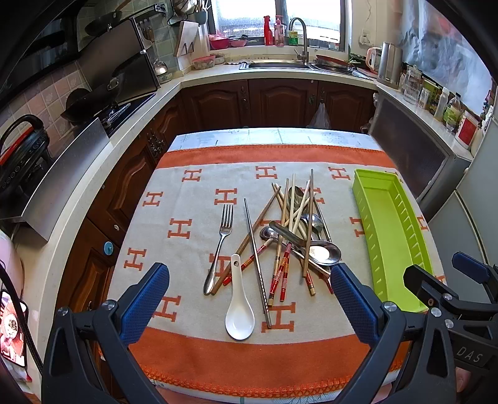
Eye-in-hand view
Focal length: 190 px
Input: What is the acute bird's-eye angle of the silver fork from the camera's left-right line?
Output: 82°.
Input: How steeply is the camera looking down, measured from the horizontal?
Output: 49°.
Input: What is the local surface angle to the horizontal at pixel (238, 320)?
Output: 10°.
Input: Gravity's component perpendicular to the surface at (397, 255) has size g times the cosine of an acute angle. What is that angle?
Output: 0°.
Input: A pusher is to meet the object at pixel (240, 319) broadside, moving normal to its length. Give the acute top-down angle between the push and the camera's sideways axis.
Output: 6°.
